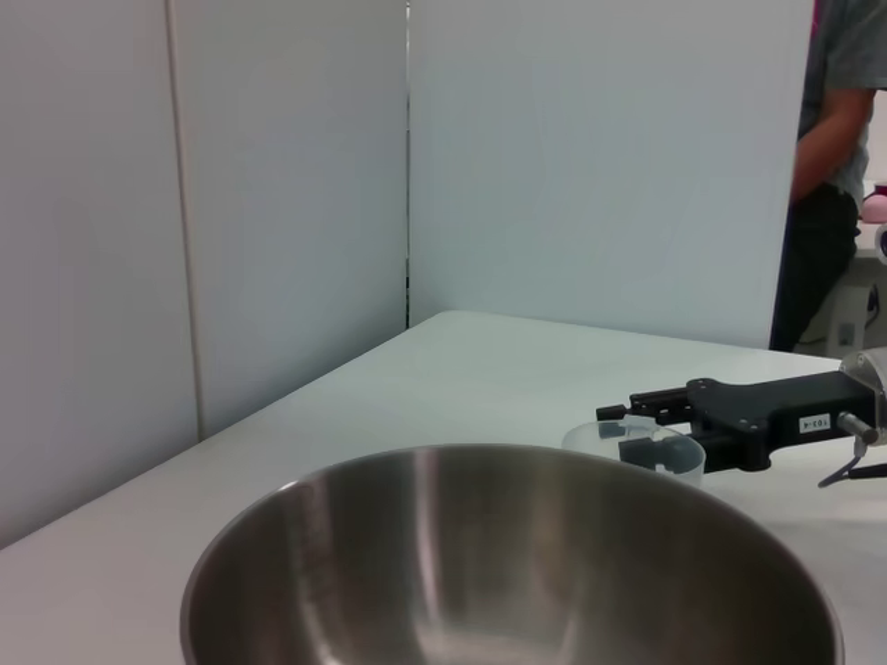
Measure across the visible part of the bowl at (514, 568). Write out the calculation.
Actual span ≈ 21.4 cm
Edge pixels: (203, 554), (792, 554)
Apparent span = 792 − 203 = 589 px
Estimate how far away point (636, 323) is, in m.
0.887
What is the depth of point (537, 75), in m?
0.853
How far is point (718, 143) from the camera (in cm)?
80.6
